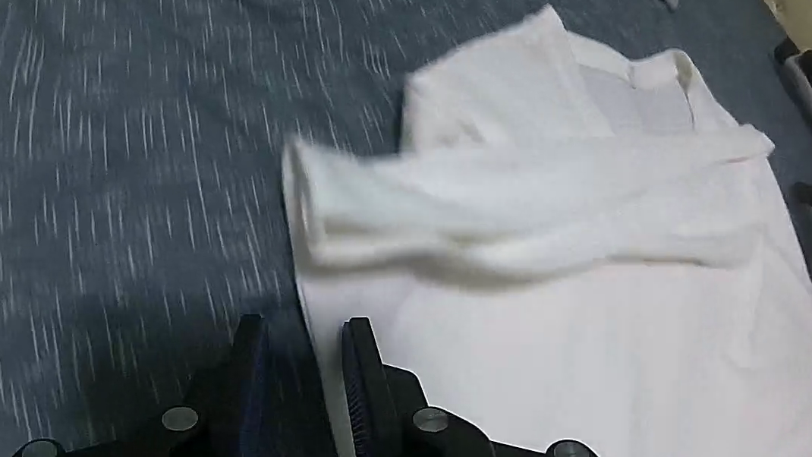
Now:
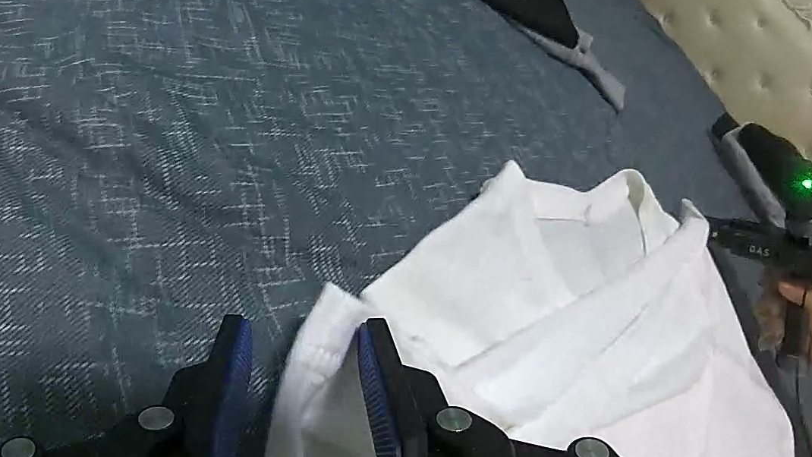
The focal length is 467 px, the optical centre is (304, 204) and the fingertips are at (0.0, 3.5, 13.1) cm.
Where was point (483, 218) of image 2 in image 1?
[521, 43]
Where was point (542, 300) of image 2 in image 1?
[583, 127]
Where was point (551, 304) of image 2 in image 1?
[591, 132]
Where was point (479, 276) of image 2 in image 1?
[520, 93]
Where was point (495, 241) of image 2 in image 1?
[532, 65]
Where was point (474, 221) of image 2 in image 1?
[513, 43]
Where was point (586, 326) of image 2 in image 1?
[624, 161]
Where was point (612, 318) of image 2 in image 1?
[653, 165]
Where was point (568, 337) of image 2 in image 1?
[604, 163]
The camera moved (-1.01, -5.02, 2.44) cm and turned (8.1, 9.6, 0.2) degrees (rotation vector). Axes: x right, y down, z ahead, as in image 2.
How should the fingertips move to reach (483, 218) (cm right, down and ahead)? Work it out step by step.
Match in image 1: (521, 43)
Lens distortion: too large to triangulate
Estimated depth ≈ 18.0 cm
Right of the camera ≈ 7.3 cm
Down from the camera ≈ 0.6 cm
From the fingertips = (right, down, depth) − fingertips = (7.3, 0.6, 18.0) − (0.0, 3.5, 13.1) = (7.3, -2.9, 4.9) cm
Between the fingers? no
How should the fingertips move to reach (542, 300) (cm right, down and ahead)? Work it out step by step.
Match in image 1: (583, 127)
Lens distortion: too large to triangulate
Estimated depth ≈ 17.7 cm
Right of the camera ≈ 10.1 cm
Down from the camera ≈ 4.1 cm
From the fingertips = (right, down, depth) − fingertips = (10.1, 4.1, 17.7) − (0.0, 3.5, 13.1) = (10.1, 0.6, 4.6) cm
Between the fingers? no
